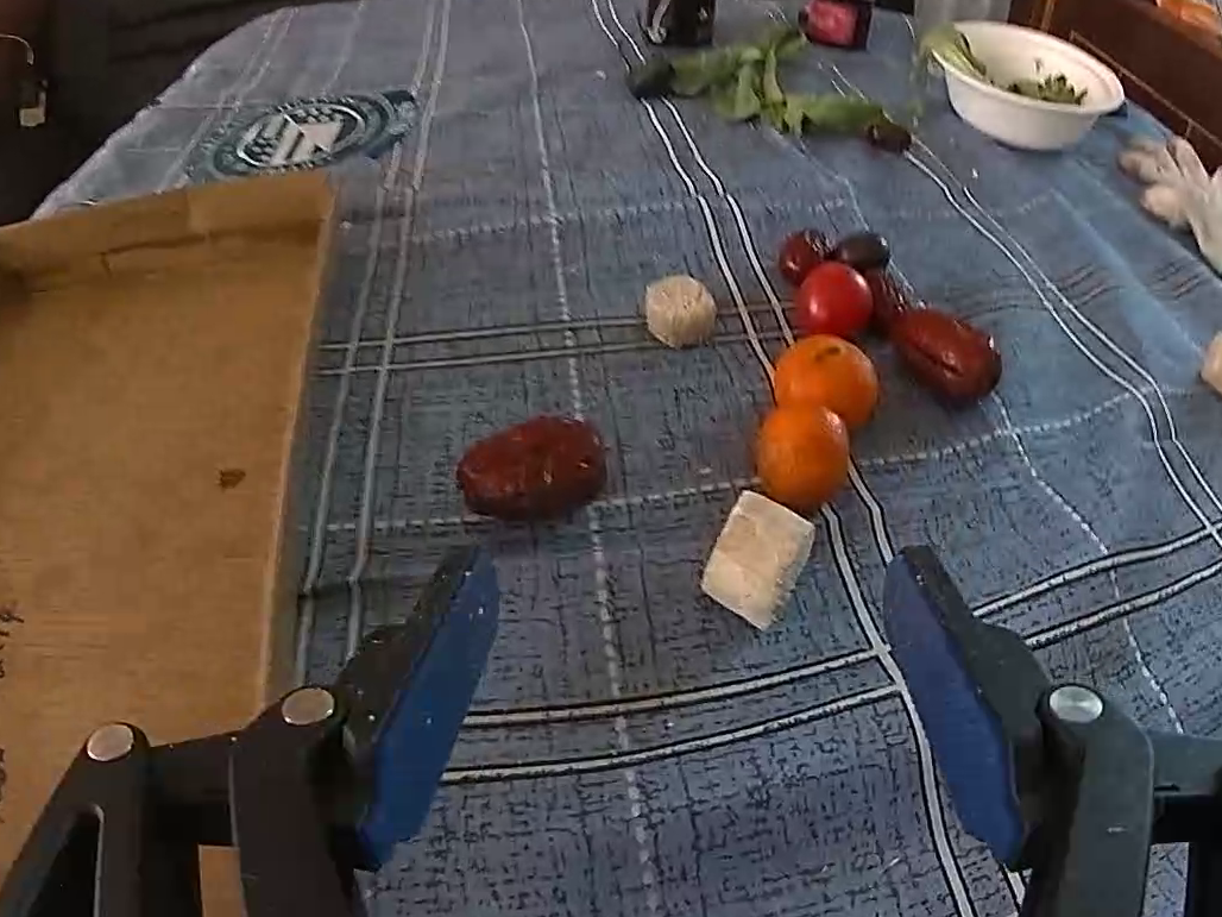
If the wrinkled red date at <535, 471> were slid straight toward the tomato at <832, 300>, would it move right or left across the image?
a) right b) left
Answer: a
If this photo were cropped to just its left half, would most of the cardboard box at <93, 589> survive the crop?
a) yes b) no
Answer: a
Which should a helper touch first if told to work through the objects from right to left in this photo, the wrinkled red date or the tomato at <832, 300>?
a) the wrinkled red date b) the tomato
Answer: b
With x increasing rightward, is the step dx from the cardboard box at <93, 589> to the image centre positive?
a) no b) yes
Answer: b
